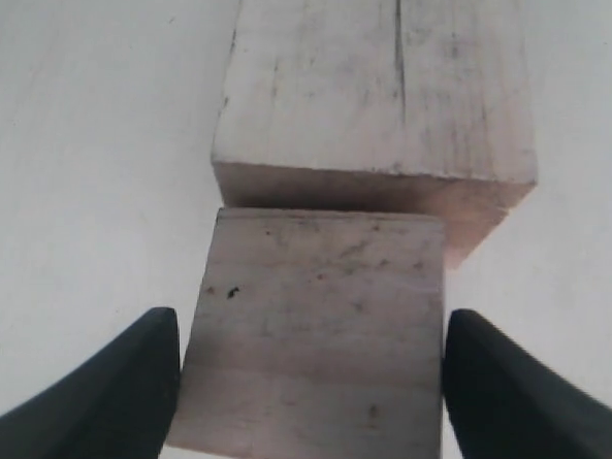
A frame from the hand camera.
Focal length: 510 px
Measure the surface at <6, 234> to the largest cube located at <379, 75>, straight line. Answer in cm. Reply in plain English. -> Estimated: 15.6 cm.
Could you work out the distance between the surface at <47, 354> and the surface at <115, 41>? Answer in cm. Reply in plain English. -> Roughly 14.0 cm.
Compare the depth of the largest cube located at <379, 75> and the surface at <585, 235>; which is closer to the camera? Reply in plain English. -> It looks like the largest cube located at <379, 75> is nearer.
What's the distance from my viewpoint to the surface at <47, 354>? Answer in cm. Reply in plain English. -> 18.2 cm, roughly.
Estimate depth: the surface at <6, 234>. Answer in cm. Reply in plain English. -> The surface at <6, 234> sits about 19.8 cm away.
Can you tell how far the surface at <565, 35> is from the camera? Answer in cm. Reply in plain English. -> 23.3 cm from the camera.
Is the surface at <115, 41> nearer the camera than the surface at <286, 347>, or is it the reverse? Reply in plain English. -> The surface at <286, 347> sits closer.
